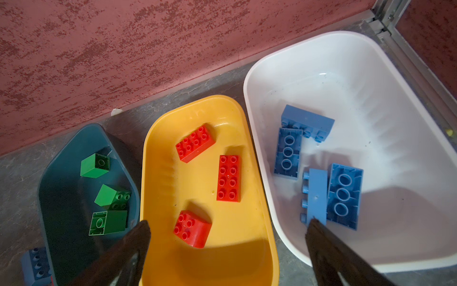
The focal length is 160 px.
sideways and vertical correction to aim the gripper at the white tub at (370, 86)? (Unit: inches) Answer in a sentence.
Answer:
Move 7.4 inches to the right and 2.0 inches up.
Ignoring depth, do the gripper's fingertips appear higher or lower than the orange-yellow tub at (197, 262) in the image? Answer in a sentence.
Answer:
In the image, the gripper's fingertips appear higher than the orange-yellow tub at (197, 262).
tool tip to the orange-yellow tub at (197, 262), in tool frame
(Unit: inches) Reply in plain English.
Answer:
Roughly 1.5 inches to the left, 6.4 inches down and 2.7 inches forward.
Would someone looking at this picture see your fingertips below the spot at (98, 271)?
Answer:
No.
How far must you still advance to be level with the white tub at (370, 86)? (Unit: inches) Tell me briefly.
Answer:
Still 5.8 inches.
